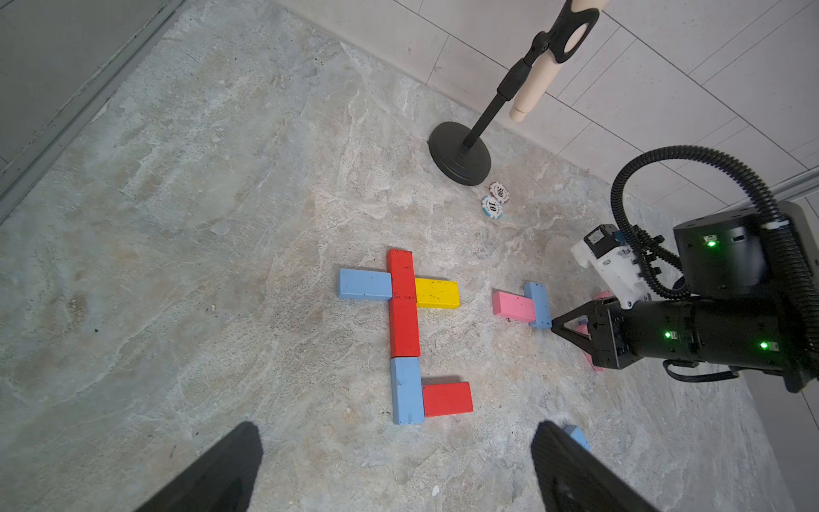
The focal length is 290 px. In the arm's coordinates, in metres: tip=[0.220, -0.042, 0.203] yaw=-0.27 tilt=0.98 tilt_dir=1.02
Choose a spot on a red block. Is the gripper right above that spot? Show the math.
Red block: pixel (448, 399)
Spot straight below the gripper: (315, 421)
Gap right in the image ≈ 0.134 m
Gap up in the image ≈ 0.019 m
Image right, in the arm's axes = (cos(yaw), sin(yaw)) = (cos(-0.27), sin(-0.27)) = (0.964, -0.267)
Image up, in the arm's axes = (-sin(yaw), cos(yaw)) = (0.267, 0.964)
Move = gap right × image right + gap up × image up = 0.134 × (0.964, -0.267) + 0.019 × (0.267, 0.964) = (0.134, -0.017) m
Goal = tip + move = (0.220, -0.042) + (0.134, -0.017) = (0.354, -0.059) m
Distance to move = √(0.134² + (-0.017)²) = 0.135 m
Lined up (within 0.02 m)? 0.135 ≥ 0.02, so no
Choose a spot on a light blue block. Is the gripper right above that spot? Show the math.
Light blue block: pixel (408, 395)
Spot straight below the gripper: (315, 421)
Gap right in the image ≈ 0.087 m
Gap up in the image ≈ 0.021 m
Image right, in the arm's axes = (cos(yaw), sin(yaw)) = (cos(-0.27), sin(-0.27)) = (0.964, -0.267)
Image up, in the arm's axes = (-sin(yaw), cos(yaw)) = (0.267, 0.964)
Move = gap right × image right + gap up × image up = 0.087 × (0.964, -0.267) + 0.021 × (0.267, 0.964) = (0.089, -0.003) m
Goal = tip + move = (0.220, -0.042) + (0.089, -0.003) = (0.309, -0.045) m
Distance to move = √(0.089² + (-0.003)²) = 0.089 m
Lined up (within 0.02 m)? 0.089 ≥ 0.02, so no
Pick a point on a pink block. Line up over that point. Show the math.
Pink block: pixel (513, 306)
Spot straight below the gripper: (315, 421)
Gap right in the image ≈ 0.242 m
Gap up in the image ≈ 0.127 m
Image right, in the arm's axes = (cos(yaw), sin(yaw)) = (cos(-0.27), sin(-0.27)) = (0.964, -0.267)
Image up, in the arm's axes = (-sin(yaw), cos(yaw)) = (0.267, 0.964)
Move = gap right × image right + gap up × image up = 0.242 × (0.964, -0.267) + 0.127 × (0.267, 0.964) = (0.267, 0.058) m
Goal = tip + move = (0.220, -0.042) + (0.267, 0.058) = (0.487, 0.016) m
Distance to move = √(0.267² + 0.058²) = 0.273 m
Lined up before the move (within 0.02 m)? 0.273 ≥ 0.02, so no
